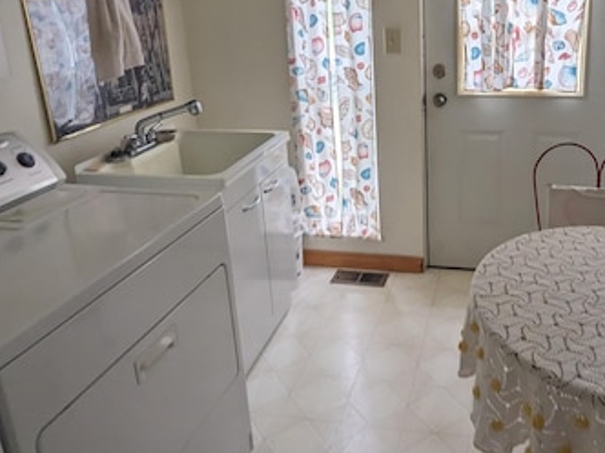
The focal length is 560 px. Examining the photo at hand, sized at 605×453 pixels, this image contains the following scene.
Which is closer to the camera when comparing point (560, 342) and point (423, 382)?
point (560, 342)

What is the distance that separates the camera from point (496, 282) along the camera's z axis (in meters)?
1.40

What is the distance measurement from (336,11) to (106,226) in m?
1.66

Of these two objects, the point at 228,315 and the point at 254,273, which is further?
the point at 254,273

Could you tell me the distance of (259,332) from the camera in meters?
2.53

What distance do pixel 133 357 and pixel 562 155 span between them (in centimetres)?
215

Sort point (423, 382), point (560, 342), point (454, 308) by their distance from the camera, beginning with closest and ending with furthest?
point (560, 342) < point (423, 382) < point (454, 308)

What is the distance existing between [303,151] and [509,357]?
2.06 metres

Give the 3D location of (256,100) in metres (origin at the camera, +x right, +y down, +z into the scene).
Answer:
(-0.24, -0.69, 3.10)

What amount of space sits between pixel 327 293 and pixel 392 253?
16.8 inches

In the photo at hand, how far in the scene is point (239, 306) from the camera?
2.30 metres

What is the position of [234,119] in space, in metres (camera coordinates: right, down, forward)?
(-0.36, -0.61, 3.18)

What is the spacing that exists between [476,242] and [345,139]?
36.3 inches

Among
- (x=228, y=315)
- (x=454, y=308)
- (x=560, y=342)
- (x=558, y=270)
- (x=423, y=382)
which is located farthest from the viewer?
(x=454, y=308)

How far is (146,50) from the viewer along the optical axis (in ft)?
8.94

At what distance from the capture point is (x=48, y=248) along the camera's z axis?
1543mm

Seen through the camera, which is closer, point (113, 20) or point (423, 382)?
point (113, 20)

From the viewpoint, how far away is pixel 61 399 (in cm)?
127

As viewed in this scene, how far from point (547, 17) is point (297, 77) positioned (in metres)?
1.29

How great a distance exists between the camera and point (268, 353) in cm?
267

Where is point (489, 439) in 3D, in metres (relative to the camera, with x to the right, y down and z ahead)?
(0.42, 0.47, 1.25)

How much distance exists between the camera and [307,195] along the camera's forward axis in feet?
10.4

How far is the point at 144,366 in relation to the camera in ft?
4.92
